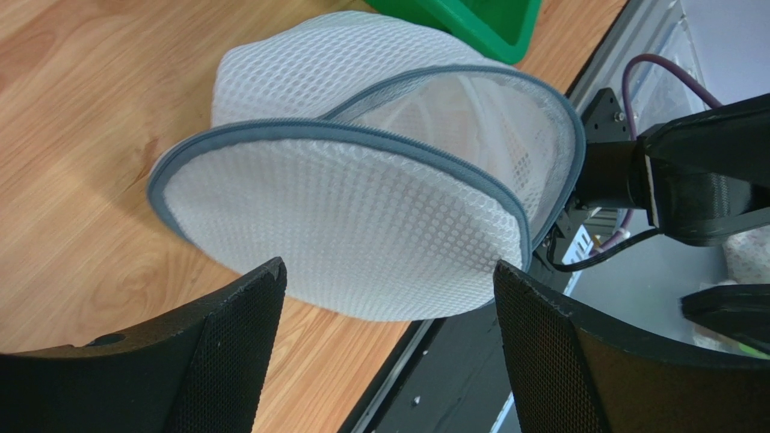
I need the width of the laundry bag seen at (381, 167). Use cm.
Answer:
approx. 13.9 cm
